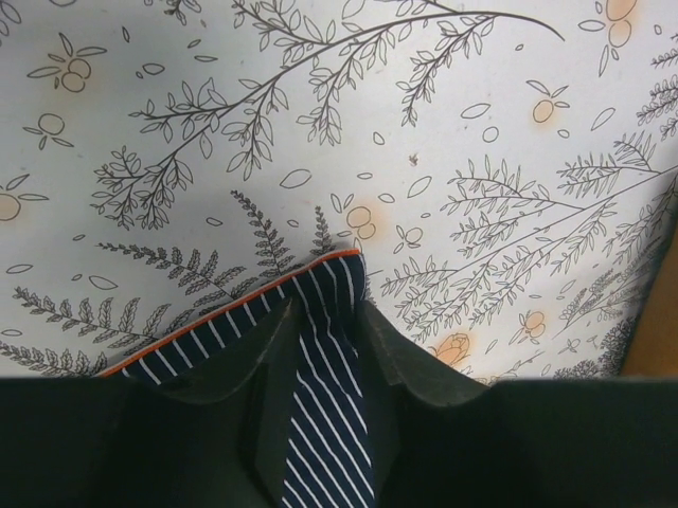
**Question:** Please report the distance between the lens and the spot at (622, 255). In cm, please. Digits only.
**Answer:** 19.5

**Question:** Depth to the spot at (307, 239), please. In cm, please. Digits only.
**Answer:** 14.5

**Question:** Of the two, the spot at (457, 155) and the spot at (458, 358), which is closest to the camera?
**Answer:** spot at (457, 155)

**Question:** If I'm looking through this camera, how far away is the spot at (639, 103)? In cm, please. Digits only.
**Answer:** 16.1

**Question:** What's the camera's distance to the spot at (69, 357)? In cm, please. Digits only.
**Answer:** 13.7

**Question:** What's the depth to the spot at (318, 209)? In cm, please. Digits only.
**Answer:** 14.1

